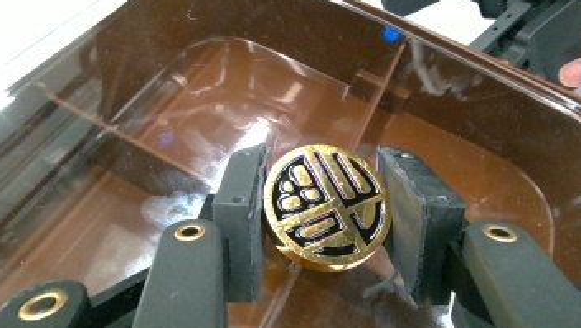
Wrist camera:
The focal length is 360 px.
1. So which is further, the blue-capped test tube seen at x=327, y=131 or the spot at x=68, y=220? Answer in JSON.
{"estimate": null}
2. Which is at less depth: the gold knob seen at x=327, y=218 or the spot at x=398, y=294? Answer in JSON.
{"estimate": "gold knob seen at x=327, y=218"}
